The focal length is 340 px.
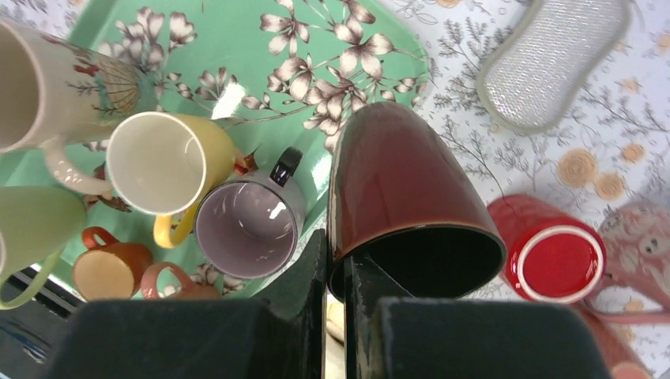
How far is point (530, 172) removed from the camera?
354 millimetres

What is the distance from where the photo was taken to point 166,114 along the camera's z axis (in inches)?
10.15

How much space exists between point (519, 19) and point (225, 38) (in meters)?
0.29

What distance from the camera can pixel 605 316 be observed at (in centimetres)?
32.6

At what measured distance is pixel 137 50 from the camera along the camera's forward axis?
13.71 inches

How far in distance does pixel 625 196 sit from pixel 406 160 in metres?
0.36

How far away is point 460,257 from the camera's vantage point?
14.5 cm

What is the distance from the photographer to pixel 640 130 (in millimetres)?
339

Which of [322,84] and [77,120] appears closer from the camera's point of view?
[77,120]

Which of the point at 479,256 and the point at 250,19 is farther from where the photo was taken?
the point at 250,19

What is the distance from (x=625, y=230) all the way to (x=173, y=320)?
41.9 centimetres

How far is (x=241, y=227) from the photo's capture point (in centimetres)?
36.1

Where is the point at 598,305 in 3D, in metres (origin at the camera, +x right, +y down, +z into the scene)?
(0.291, 0.125, 0.377)

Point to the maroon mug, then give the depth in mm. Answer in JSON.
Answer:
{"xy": [395, 174], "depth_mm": 121}

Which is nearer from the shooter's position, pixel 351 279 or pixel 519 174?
pixel 351 279

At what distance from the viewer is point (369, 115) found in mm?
158

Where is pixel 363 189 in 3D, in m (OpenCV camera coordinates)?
(0.009, -0.002, 0.123)

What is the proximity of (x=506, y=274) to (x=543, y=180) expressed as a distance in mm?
122
